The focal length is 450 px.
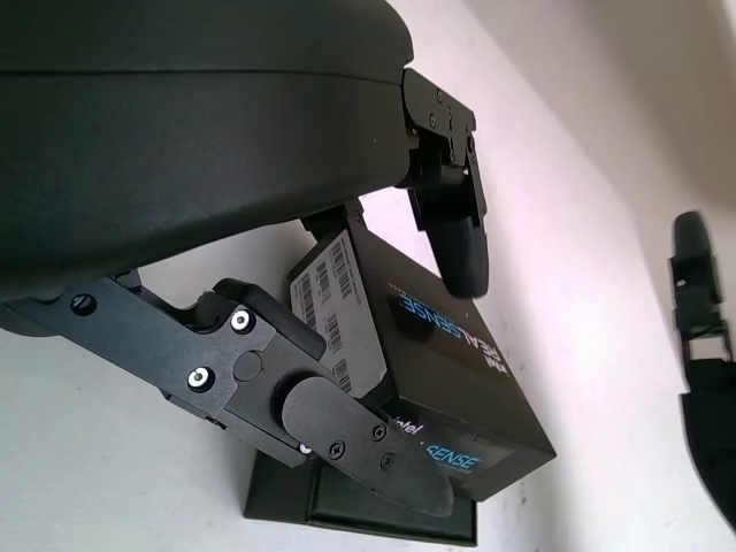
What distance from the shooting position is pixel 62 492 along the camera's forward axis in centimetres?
13.1

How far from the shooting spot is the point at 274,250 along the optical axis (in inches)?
8.73

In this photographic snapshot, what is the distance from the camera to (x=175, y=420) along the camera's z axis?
6.34 inches

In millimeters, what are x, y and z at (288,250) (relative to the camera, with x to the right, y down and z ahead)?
(-40, -11, 229)

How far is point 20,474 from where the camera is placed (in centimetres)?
12.6

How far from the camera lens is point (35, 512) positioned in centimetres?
12.5

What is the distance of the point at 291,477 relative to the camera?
156 millimetres

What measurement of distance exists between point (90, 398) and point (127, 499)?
3.4 centimetres

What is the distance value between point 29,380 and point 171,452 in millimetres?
50

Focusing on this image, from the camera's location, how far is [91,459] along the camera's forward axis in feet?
0.456

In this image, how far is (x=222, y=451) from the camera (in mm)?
169

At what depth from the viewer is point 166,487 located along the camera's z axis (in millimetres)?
151

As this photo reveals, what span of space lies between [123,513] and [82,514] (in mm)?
12

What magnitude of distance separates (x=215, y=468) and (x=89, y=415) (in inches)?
1.89

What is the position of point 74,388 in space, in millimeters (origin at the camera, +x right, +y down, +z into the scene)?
(-93, 37, 143)

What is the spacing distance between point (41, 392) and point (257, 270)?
0.095 metres

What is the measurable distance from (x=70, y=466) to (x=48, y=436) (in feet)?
0.036

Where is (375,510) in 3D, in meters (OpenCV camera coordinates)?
(0.003, 0.085, 0.159)
